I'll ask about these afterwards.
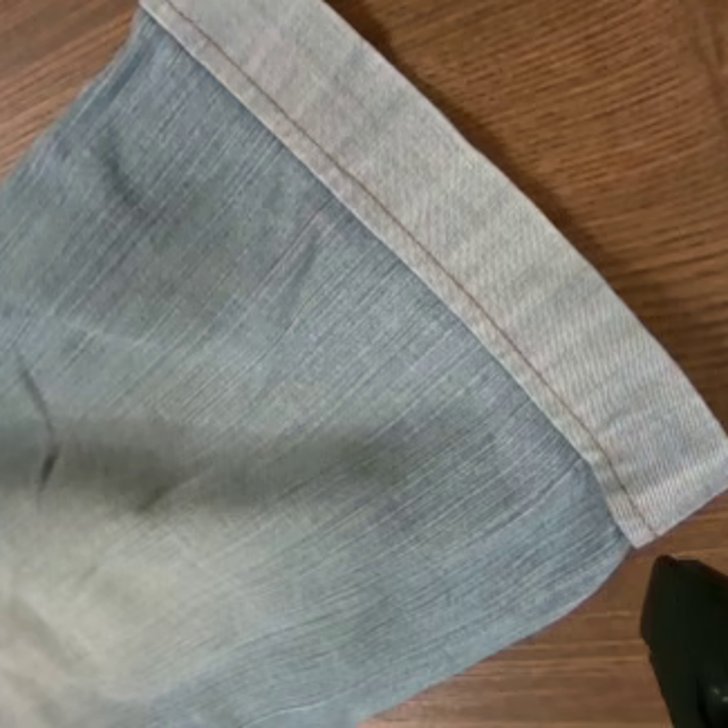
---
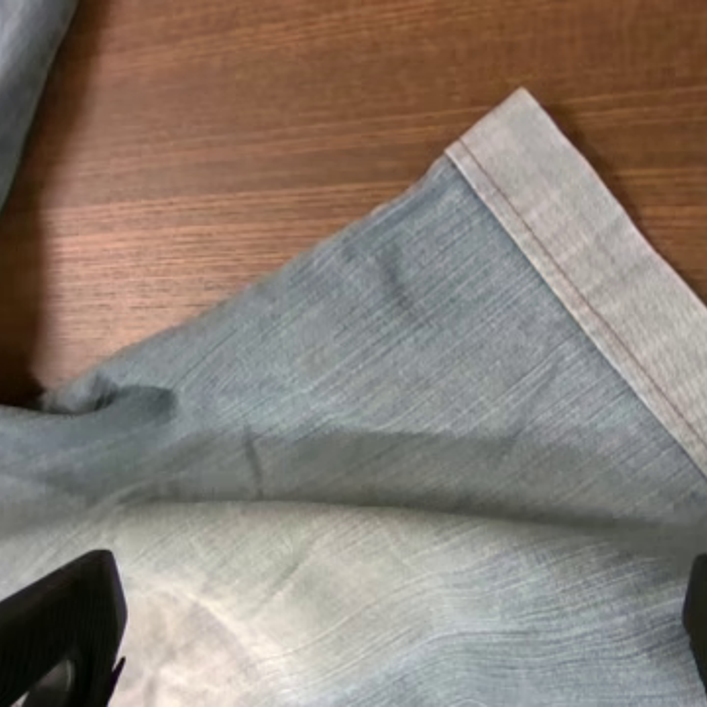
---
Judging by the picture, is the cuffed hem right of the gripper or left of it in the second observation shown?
Right.

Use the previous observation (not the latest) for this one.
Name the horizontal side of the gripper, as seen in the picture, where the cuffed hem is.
Left.

